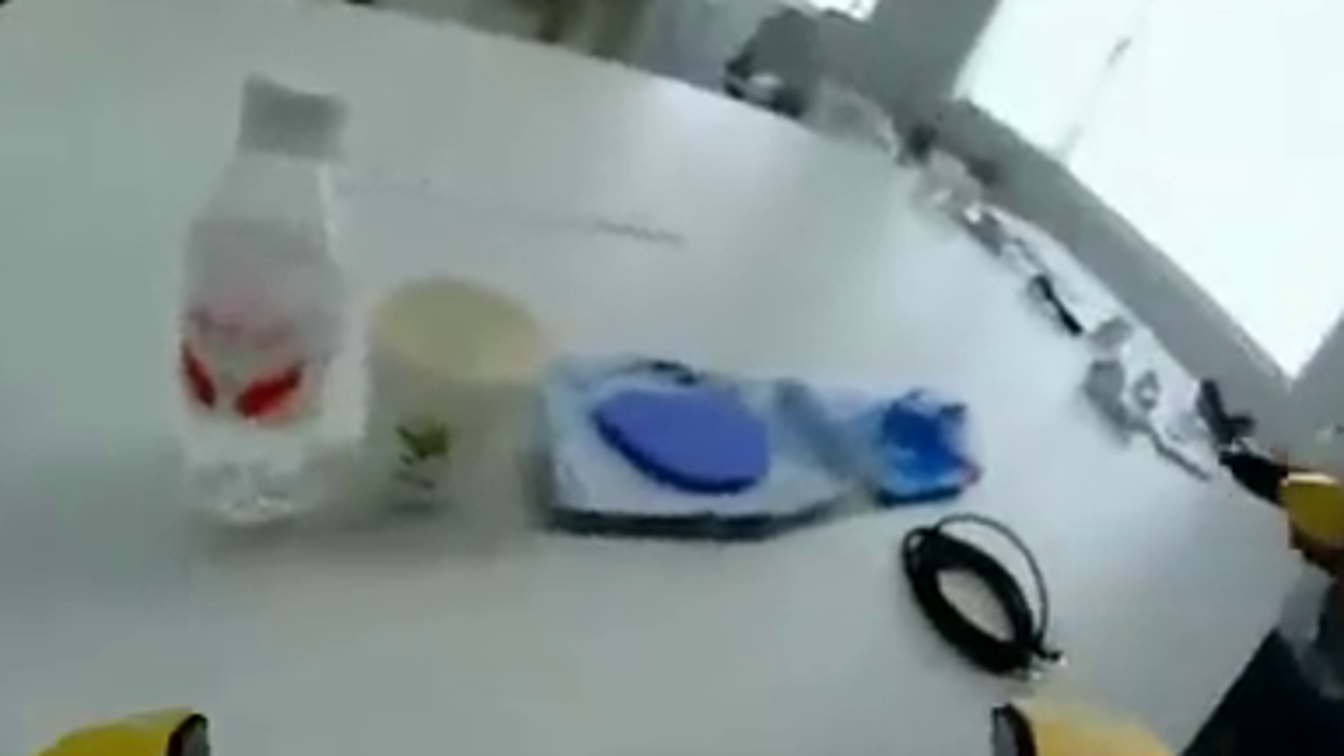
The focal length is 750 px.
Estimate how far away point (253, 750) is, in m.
0.215
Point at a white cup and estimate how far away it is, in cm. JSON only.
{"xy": [460, 355], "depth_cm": 28.5}
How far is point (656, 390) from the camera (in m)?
0.445
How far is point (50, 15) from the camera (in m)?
0.607
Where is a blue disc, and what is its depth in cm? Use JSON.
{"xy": [687, 435], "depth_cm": 41.5}
